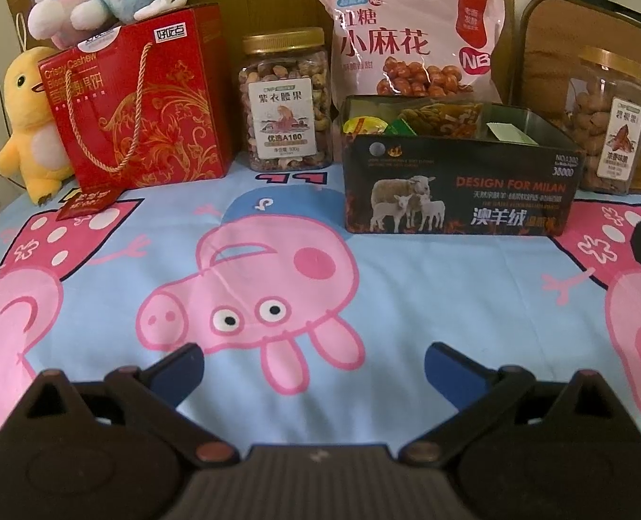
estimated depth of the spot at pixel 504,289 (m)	0.227
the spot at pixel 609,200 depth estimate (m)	0.308
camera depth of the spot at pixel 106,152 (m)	0.352
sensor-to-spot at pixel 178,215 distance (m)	0.324
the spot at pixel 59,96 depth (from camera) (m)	0.294
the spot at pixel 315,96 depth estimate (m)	0.330
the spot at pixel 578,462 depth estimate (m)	0.045
